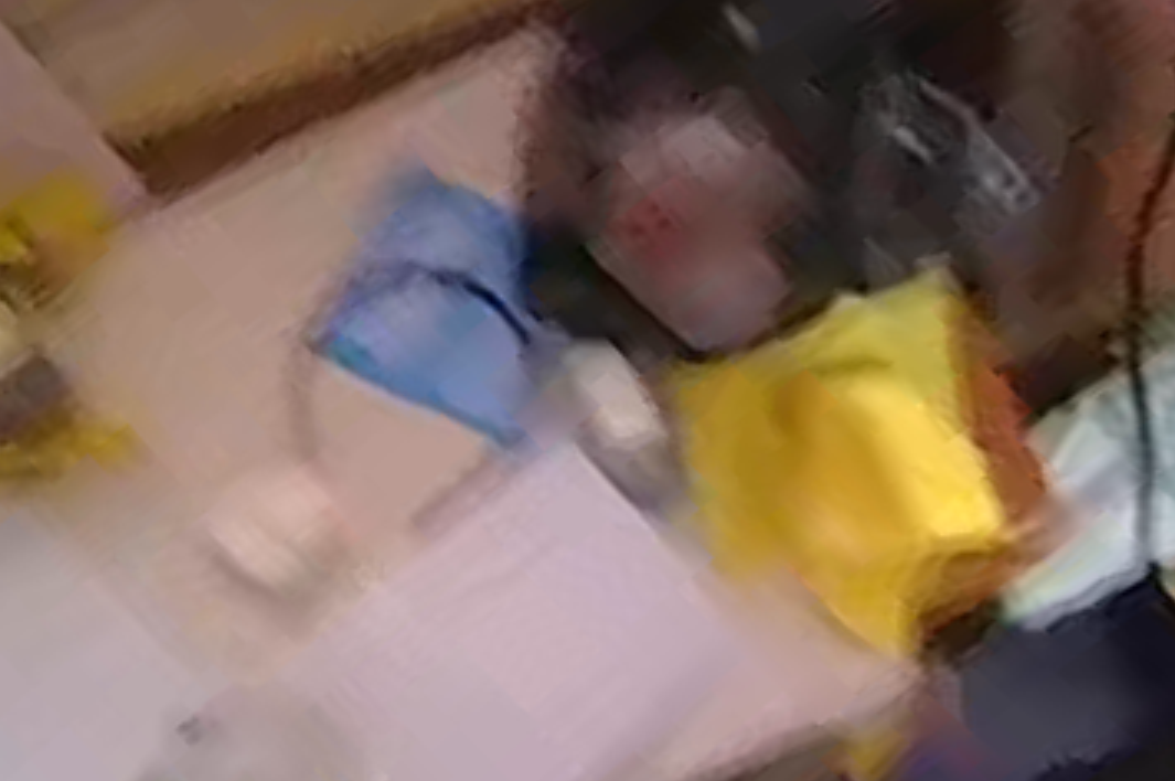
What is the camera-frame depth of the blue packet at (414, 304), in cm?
101.0
